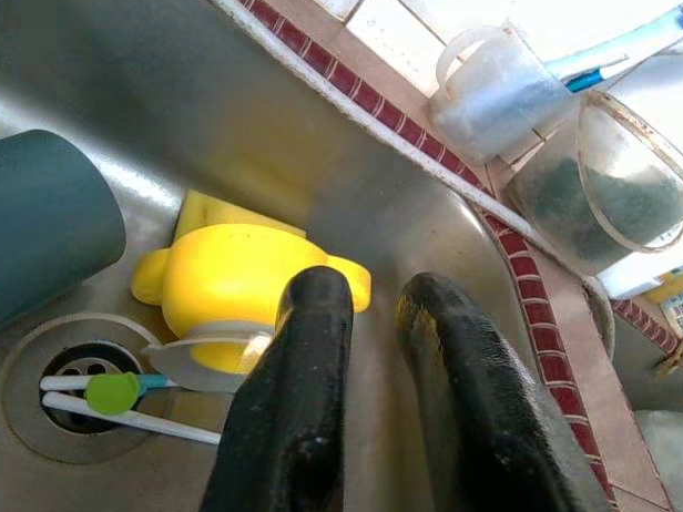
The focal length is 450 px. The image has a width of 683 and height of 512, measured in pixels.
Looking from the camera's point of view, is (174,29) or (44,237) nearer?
(44,237)

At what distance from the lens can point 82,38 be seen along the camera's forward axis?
0.243 metres

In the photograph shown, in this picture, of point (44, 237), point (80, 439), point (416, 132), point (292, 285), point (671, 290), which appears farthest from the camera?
point (671, 290)

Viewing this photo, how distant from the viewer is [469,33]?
303 millimetres

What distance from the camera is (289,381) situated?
6.1cm

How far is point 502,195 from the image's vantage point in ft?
1.082

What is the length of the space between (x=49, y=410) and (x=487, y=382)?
0.801 feet

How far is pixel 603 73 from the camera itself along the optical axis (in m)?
0.274

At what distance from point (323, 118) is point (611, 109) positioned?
0.608 feet

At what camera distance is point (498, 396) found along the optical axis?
0.060 metres

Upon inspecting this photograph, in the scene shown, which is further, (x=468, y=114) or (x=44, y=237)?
(x=468, y=114)

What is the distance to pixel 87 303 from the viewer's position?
26.0 cm

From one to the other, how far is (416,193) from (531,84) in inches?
3.93

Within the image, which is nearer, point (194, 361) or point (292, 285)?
point (292, 285)

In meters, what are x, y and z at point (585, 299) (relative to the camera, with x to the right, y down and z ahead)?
(0.189, 0.034, 0.340)

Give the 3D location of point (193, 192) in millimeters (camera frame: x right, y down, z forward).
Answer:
(-105, -45, 315)

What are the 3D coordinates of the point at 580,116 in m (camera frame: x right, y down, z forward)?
(0.158, -0.092, 0.292)

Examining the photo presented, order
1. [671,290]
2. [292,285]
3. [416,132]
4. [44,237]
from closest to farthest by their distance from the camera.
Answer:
[292,285], [44,237], [416,132], [671,290]

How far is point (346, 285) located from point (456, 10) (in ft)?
0.973

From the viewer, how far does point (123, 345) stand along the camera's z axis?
10.40 inches

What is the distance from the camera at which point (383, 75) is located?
1.031ft

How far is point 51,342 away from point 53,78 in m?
0.150

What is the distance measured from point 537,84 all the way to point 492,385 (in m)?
0.275
